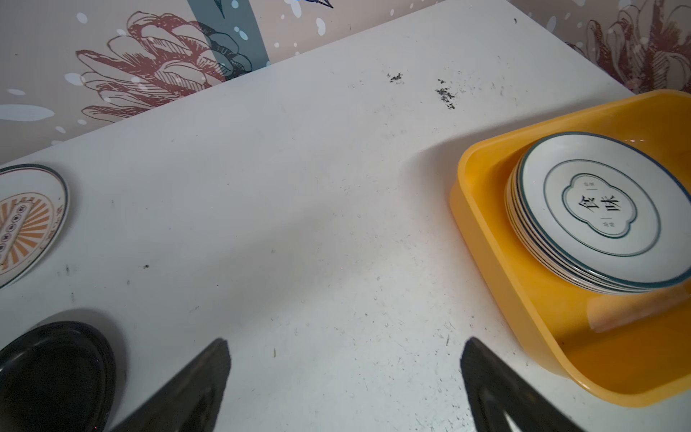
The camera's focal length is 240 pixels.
Would rotating the camera to the right push the black plate at (58, 362) further from the centre of view? yes
Which side of the black plate at (58, 362) would you tap to send it toward the middle of the picture, right or left? left
